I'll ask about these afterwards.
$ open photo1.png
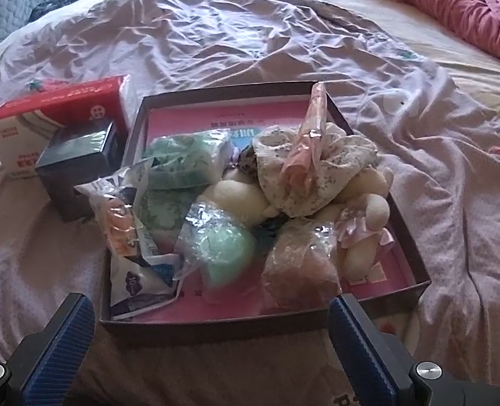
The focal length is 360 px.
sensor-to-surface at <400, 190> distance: 310 mm
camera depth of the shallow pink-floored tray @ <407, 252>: 252 mm
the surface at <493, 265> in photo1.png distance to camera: 266 mm
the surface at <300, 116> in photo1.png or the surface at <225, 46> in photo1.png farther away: the surface at <225, 46> in photo1.png
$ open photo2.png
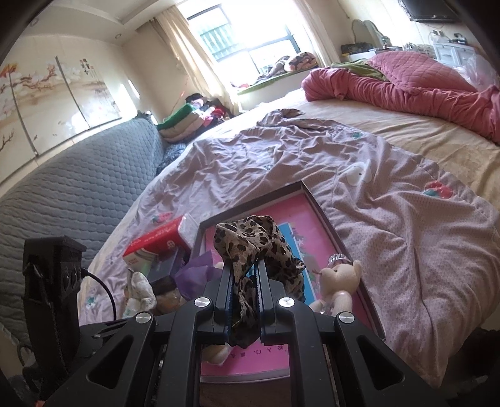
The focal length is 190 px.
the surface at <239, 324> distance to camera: 91 mm
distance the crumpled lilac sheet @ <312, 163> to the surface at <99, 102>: 1992 mm
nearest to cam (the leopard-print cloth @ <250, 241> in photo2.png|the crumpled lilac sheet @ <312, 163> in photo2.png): the leopard-print cloth
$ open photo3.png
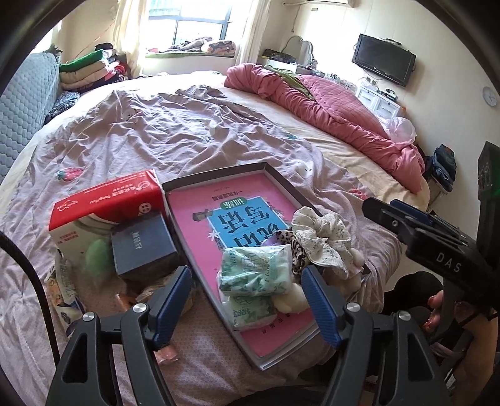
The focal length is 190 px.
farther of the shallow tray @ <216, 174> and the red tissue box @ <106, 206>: the shallow tray
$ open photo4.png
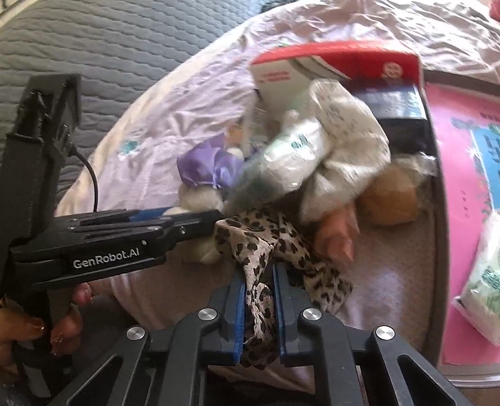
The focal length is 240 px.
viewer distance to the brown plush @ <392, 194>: 133 mm
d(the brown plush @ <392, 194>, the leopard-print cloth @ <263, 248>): 92 mm
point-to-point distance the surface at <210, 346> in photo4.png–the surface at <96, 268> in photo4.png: 64 mm
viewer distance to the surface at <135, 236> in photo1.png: 241 mm
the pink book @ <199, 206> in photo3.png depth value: 312 mm
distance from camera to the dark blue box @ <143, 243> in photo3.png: 192 mm
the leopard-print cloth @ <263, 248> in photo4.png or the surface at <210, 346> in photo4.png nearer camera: the surface at <210, 346> in photo4.png
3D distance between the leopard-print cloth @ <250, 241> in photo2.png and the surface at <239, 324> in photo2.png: 50 mm
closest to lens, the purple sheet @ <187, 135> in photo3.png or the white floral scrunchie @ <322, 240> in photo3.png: the white floral scrunchie
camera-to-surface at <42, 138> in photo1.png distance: 348 mm
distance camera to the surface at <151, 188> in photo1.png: 292 mm
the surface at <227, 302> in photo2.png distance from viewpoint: 79 mm
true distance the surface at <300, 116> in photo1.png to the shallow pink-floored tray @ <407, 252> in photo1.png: 228 mm
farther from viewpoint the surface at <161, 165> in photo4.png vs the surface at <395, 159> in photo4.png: the surface at <161, 165> in photo4.png
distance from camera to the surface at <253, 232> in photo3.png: 301 mm
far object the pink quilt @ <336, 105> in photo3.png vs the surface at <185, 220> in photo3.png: the pink quilt @ <336, 105> in photo3.png
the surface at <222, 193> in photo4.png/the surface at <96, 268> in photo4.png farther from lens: the surface at <222, 193> in photo4.png
